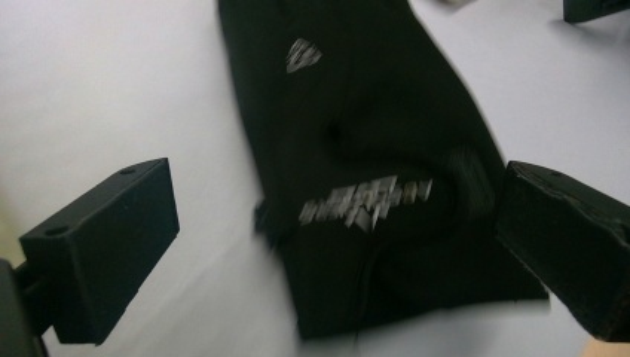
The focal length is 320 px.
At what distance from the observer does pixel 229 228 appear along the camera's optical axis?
0.472ft

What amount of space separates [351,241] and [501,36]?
0.189 meters

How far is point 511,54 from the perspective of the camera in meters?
0.205

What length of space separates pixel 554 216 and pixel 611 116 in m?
0.195

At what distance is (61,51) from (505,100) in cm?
25.0

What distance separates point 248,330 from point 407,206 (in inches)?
3.12

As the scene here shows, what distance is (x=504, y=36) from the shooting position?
0.692 ft

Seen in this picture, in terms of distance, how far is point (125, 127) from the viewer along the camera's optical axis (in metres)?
0.158

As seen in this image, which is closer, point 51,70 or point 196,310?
point 196,310

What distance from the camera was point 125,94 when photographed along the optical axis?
16.5cm

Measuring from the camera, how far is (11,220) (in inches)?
5.26

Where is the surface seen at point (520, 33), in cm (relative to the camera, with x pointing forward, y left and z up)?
(21.4, -13.8, 9.7)

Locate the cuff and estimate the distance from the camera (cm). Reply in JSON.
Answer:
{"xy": [387, 298], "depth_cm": 11.0}

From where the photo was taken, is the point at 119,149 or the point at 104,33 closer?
the point at 119,149

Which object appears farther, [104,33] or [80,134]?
[104,33]

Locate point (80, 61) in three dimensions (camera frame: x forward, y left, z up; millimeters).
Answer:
(170, 125, 62)

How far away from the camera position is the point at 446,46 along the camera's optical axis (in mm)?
201

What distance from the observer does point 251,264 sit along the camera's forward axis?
0.139 metres
